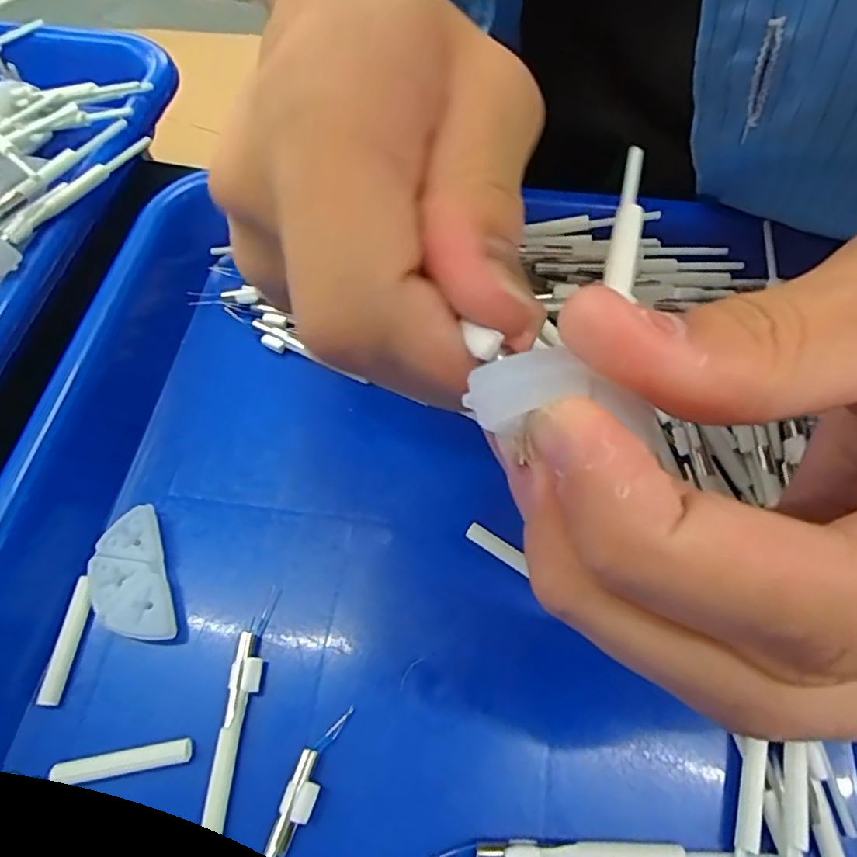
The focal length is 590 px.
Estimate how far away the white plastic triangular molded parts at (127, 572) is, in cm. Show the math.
Edges: (134, 506), (160, 642)
True size ~ 3.9 cm
Size in pixels = sqrt((160 - 134)**2 + (642 - 506)**2) = 138 px
Distance = focal length * true size / size in pixels = 590 * 3.9 / 138 = 16.7 cm
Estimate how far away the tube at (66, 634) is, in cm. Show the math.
Edges: (88, 578), (46, 706)
True size ~ 3.7 cm
Size in pixels = sqrt((88 - 46)**2 + (706 - 578)**2) = 135 px
Distance = focal length * true size / size in pixels = 590 * 3.7 / 135 = 16.2 cm
